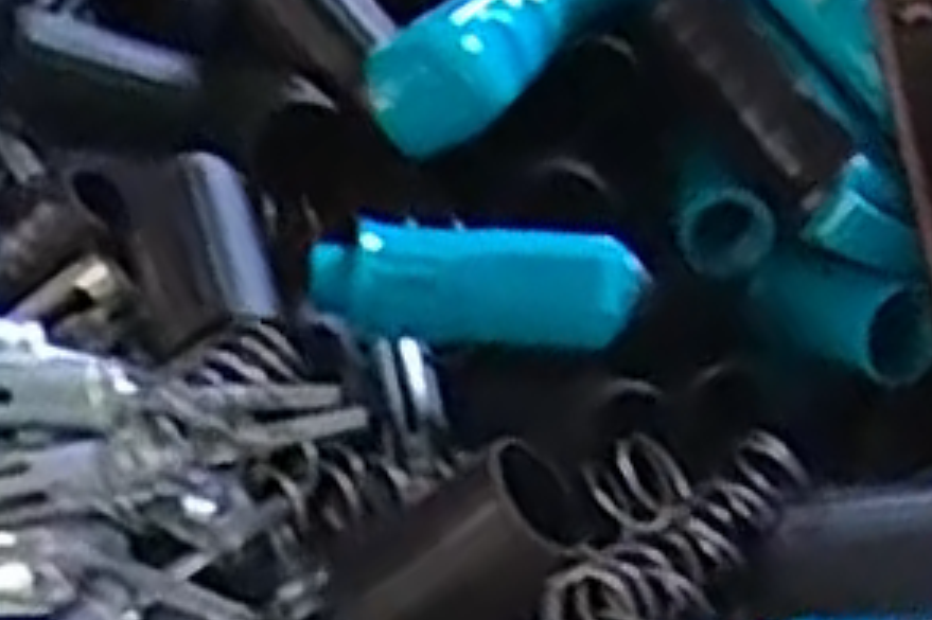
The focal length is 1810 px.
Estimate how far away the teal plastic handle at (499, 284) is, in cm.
48.3
